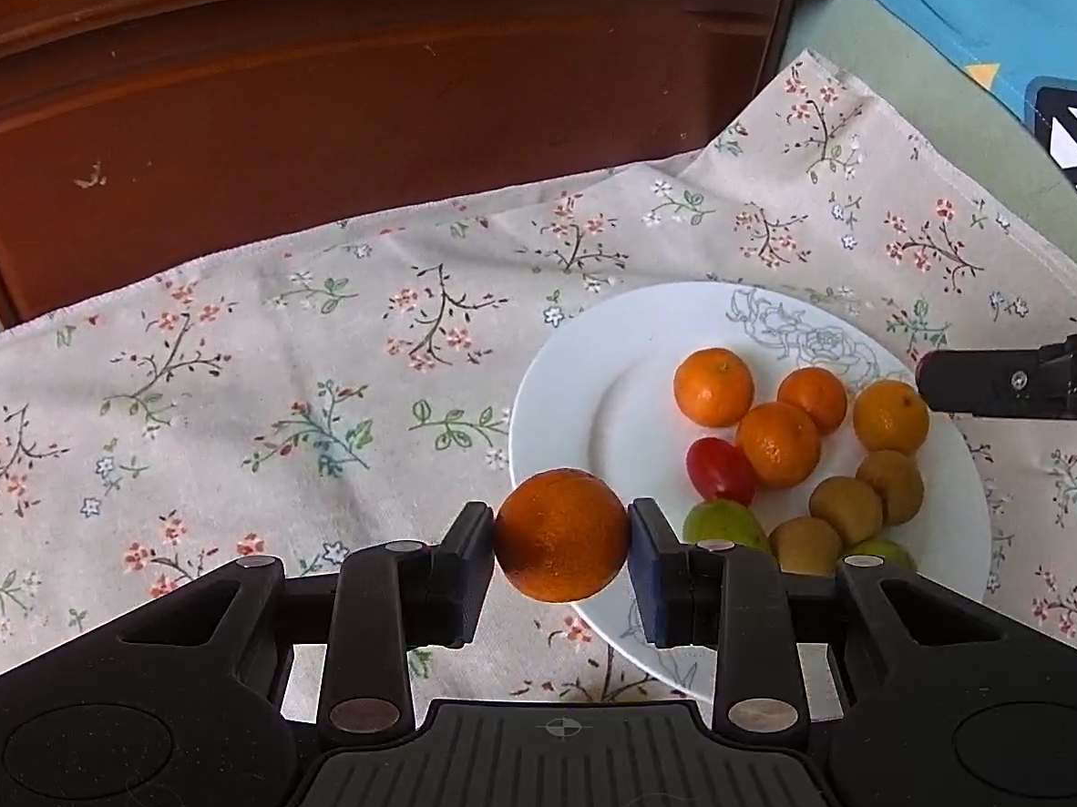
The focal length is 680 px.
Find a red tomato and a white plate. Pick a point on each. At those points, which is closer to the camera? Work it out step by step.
Red tomato: pixel (719, 470), depth ≈ 23.8 cm
White plate: pixel (564, 381), depth ≈ 26.9 cm
Compare the depths: 23.8 < 26.9
Closer to the camera: red tomato
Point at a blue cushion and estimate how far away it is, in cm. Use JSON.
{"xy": [1020, 25], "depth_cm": 25.0}
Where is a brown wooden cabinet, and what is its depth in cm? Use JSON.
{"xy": [346, 87], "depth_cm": 27.2}
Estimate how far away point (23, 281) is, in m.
0.241
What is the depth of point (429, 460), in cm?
24.9
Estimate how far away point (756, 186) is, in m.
0.401
